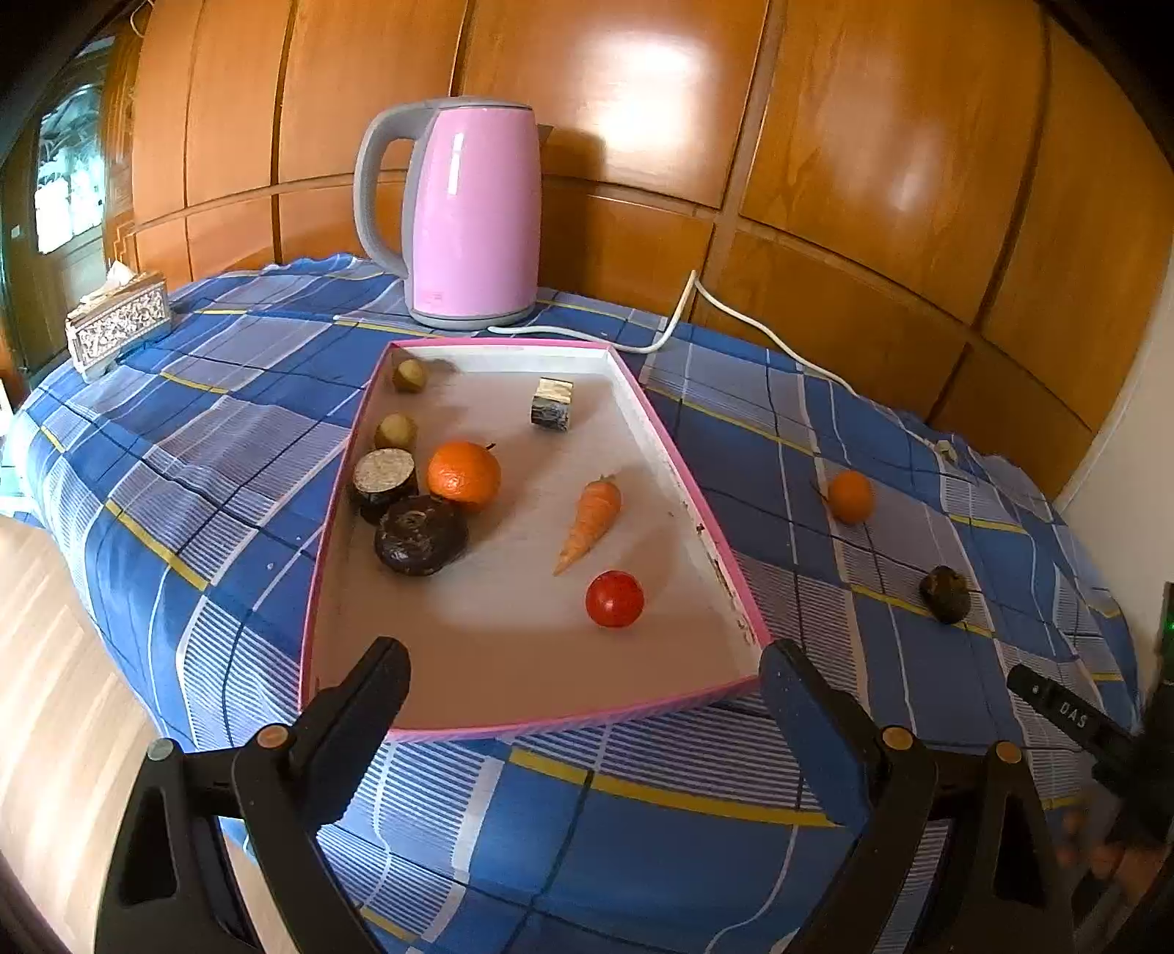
**Pulling the blue checked cloth seen at [771, 821] toward the side edge of the photo it's farthest from: left or right?**
left

**A robot must reject the incorrect claim about distance to the camera. Which does it reject: the red tomato seen at [614, 599] is nearer or the small cut block seen at [551, 404] is nearer?**
the small cut block is nearer

**Which side of the frame should the arm head for if it wants to avoid the blue checked cloth seen at [771, 821]: right or left?**
left

**If the camera focused exactly on the small cut block seen at [551, 404], would the red tomato seen at [614, 599] be blurred because it lies in front of the focus or behind the focus?**
in front of the focus

